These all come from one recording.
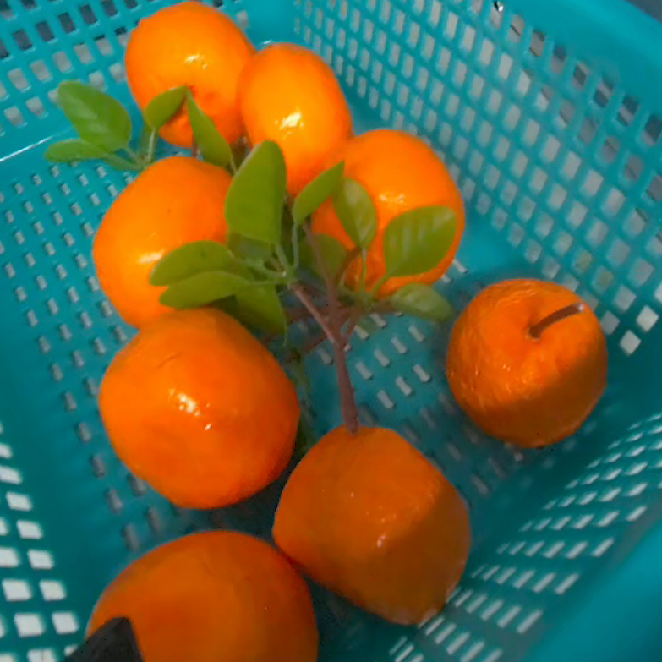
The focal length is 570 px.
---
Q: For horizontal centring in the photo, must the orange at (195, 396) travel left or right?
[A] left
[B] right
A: B
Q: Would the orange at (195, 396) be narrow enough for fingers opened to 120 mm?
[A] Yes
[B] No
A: A
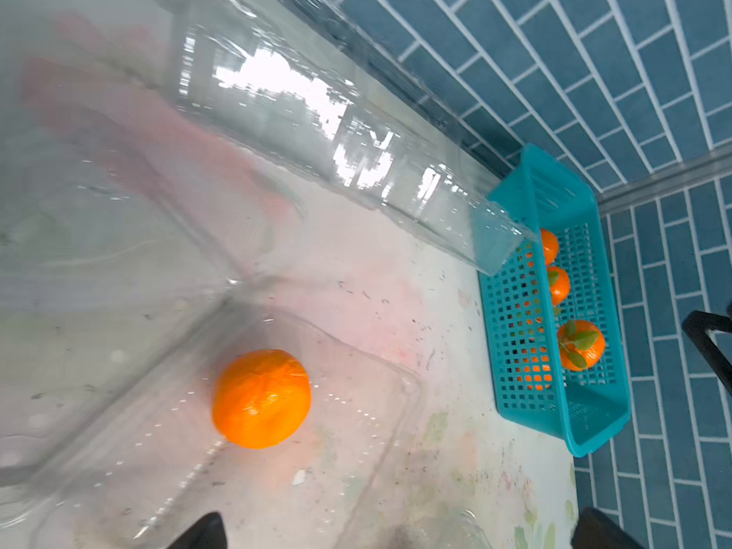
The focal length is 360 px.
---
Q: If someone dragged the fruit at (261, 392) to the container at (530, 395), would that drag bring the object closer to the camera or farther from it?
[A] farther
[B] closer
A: A
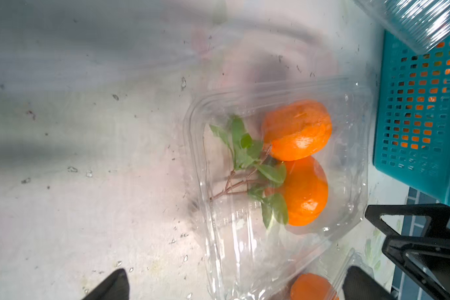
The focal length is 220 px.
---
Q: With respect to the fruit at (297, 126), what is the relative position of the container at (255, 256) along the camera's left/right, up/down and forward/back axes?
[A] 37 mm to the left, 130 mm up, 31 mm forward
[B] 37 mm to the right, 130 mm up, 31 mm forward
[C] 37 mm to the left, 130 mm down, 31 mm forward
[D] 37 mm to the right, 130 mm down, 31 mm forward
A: C
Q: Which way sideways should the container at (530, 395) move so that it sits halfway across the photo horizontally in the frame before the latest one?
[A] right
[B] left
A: B
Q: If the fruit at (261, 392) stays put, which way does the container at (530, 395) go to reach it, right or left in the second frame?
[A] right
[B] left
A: B
